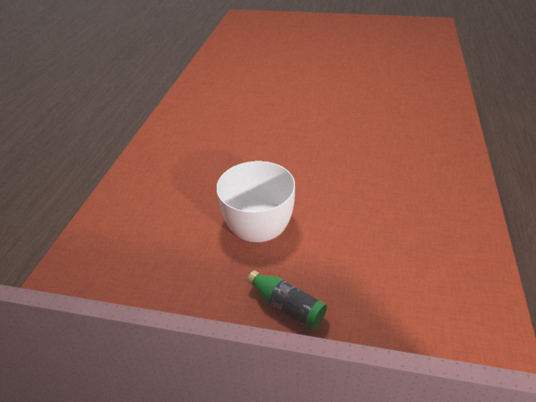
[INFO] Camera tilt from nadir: 48°
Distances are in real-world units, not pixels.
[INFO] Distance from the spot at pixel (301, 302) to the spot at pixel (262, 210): 33 cm
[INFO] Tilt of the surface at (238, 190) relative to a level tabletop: 79°
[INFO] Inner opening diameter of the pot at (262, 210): 18 cm
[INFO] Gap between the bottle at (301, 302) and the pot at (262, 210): 10 cm
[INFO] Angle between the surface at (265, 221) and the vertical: 3°
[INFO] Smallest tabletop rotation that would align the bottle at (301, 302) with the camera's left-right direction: 37°
